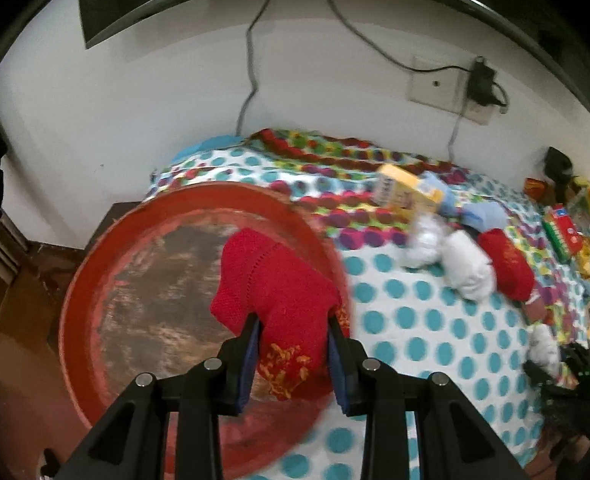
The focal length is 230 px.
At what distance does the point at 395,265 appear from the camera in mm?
241

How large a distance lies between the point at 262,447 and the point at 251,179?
303mm

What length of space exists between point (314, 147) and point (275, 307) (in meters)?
0.345

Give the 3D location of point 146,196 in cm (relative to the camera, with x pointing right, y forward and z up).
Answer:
(-23.8, 31.7, 7.4)

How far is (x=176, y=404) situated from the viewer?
6.0cm

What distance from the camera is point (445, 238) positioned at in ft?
0.702

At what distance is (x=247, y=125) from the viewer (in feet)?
1.246

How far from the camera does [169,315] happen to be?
20.7 centimetres

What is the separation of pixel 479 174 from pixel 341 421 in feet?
1.601

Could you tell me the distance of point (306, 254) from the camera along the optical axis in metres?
0.247

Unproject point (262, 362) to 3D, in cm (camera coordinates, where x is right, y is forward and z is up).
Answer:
(-1.6, 10.2, -5.9)

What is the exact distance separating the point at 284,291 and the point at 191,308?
0.154 metres

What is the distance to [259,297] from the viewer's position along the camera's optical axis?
0.108m

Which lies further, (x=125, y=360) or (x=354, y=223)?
(x=354, y=223)

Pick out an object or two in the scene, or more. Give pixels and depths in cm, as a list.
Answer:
- worn red round tray [143, 283]: 23.1 cm
- red sock [276, 291]: 10.6 cm

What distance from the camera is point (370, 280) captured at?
0.230 metres

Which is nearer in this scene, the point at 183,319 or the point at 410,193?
the point at 183,319

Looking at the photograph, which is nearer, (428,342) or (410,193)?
(428,342)
